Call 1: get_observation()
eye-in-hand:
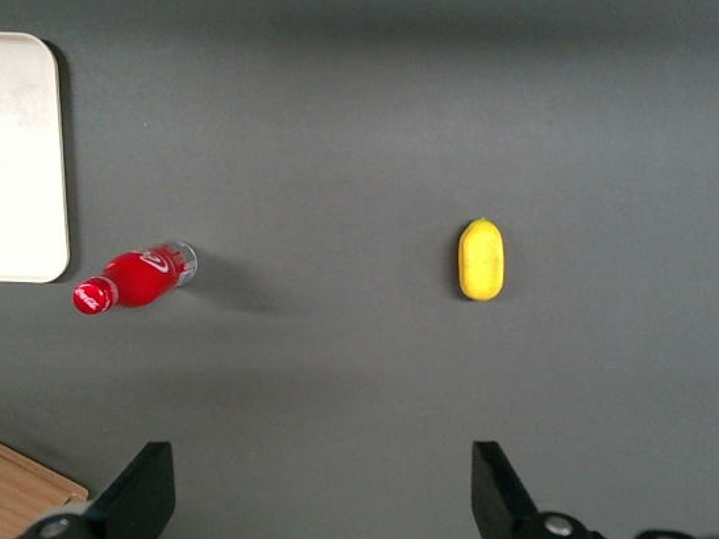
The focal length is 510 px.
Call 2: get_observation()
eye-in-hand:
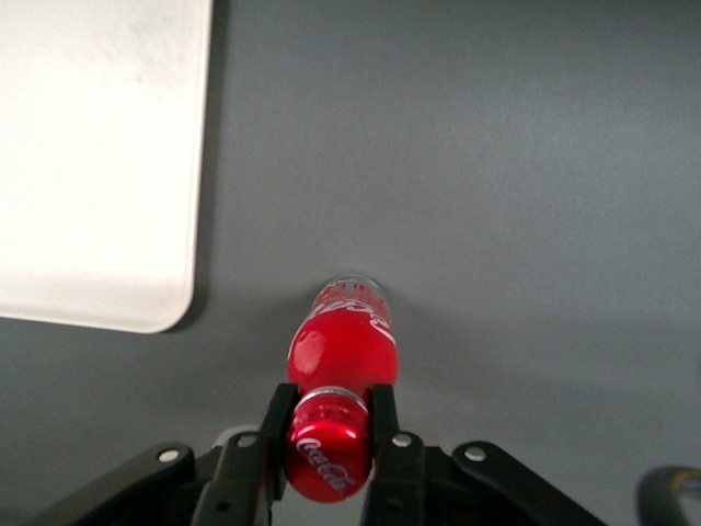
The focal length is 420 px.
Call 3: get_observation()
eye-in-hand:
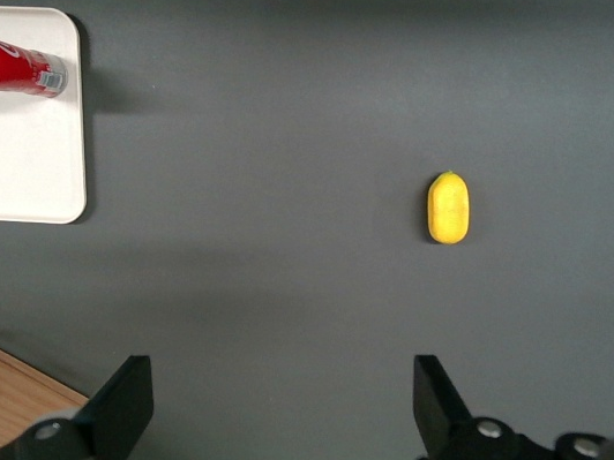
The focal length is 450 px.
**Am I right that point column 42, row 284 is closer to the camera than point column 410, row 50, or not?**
No.

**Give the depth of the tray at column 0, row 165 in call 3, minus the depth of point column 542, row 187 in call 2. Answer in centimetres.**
27.8

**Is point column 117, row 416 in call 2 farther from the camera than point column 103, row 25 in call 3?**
No.

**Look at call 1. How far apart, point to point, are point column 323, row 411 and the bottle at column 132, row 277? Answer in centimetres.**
27.7

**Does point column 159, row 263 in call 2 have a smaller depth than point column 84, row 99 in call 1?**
Yes.

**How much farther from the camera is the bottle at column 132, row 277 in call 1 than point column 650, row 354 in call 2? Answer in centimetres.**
13.4

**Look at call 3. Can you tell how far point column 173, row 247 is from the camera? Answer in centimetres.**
58.7

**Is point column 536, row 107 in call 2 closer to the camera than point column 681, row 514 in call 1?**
Yes.

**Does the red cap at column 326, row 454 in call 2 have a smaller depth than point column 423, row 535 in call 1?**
Yes.

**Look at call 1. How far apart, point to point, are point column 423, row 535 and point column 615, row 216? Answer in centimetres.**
44.7

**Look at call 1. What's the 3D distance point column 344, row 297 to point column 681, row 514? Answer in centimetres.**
50.2

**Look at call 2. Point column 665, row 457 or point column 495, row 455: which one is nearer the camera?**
point column 495, row 455

